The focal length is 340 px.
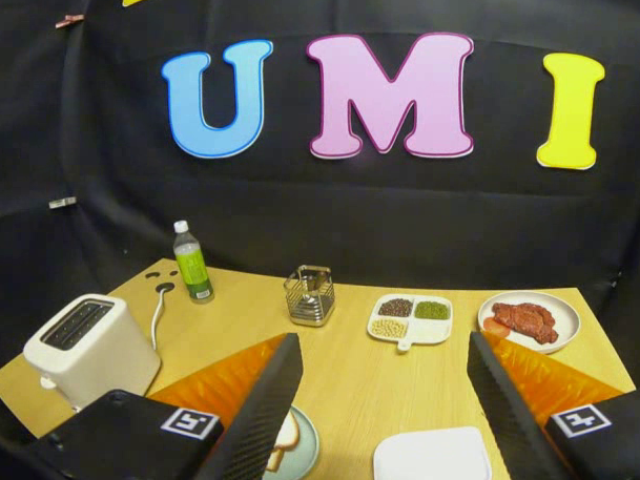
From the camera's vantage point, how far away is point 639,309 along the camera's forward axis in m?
0.66

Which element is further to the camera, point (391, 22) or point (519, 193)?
point (519, 193)

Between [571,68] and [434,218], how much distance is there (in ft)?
1.77

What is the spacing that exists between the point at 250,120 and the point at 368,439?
797mm

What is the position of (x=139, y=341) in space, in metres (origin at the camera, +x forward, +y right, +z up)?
(0.505, -0.314, -0.202)

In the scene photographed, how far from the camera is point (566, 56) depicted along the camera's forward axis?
0.52 meters

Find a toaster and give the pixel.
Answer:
[90, 348]

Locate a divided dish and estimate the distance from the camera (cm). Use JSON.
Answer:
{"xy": [410, 319], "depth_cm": 64.4}

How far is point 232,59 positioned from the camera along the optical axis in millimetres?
742

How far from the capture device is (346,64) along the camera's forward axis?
67.5cm

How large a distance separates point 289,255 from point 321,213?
168 mm

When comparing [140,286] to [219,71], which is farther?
[140,286]

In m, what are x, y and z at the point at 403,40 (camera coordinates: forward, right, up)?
(0.617, 0.161, 0.498)

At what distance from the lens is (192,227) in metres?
0.99

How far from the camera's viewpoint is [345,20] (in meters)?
0.63

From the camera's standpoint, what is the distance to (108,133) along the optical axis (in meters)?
0.95

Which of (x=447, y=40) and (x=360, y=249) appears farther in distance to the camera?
(x=360, y=249)

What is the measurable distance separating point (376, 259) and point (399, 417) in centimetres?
49.4

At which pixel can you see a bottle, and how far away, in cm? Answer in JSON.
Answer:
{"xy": [193, 263], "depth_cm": 75.7}

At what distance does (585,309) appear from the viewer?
56.6cm

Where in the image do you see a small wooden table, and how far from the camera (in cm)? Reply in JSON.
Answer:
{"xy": [351, 368], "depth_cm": 56.2}
